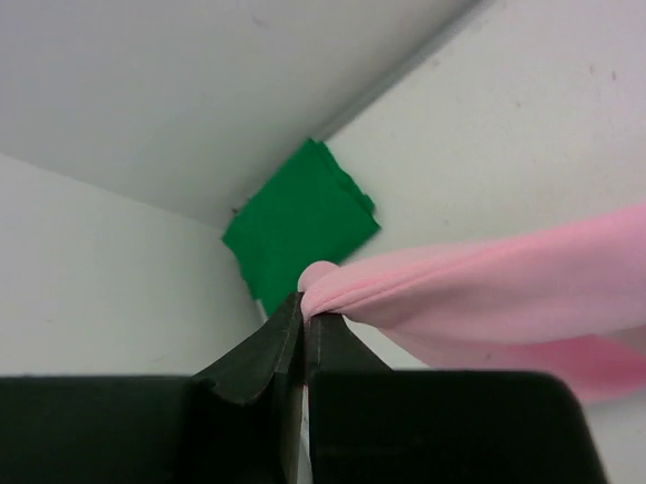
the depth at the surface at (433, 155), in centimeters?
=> Approx. 61.6 cm.
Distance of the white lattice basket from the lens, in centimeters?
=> Not in frame.
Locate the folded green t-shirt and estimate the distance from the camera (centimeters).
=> (301, 226), 67.3 cm
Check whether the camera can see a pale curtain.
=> No.
